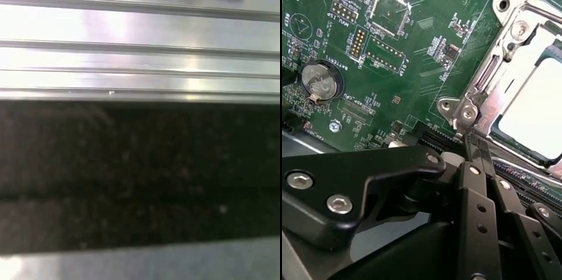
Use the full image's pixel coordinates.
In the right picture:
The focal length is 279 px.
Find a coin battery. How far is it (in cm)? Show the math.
Position in the image: (320, 79)
Edges: (305, 88), (339, 71)
Size in the image = √((339 − 305)² + (88 − 71)²) = 38 px
True size ≈ 2.2 cm
Depth = focal length × true size / size in the image = 279 × 2.2 / 38 = 16.2 cm
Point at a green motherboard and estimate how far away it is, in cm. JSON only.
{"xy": [396, 77], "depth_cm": 14.9}
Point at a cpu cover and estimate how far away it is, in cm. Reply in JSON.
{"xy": [498, 67], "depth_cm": 13.3}
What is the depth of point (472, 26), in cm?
13.1
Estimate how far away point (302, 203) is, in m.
0.07
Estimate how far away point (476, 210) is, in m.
0.09
